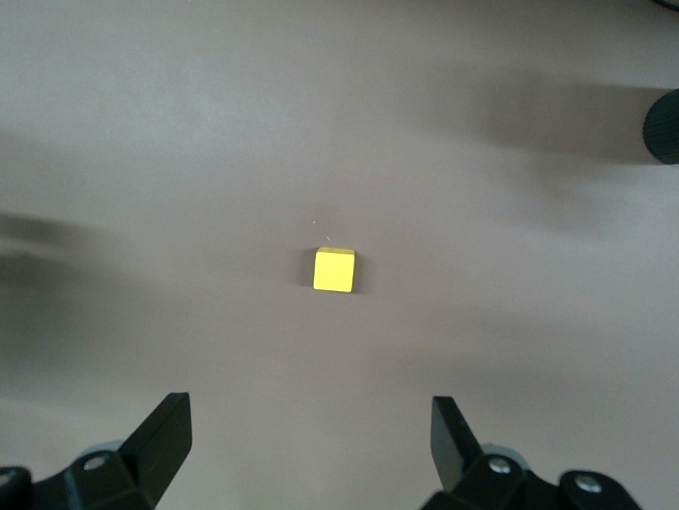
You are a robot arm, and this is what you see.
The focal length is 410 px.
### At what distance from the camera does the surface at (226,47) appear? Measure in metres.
0.534m

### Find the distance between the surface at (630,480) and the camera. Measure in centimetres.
61.1cm

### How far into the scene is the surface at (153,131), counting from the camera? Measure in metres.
0.554m

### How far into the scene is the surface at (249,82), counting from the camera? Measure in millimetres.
540mm

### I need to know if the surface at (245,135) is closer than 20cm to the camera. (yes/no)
no

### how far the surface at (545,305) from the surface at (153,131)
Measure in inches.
23.4in

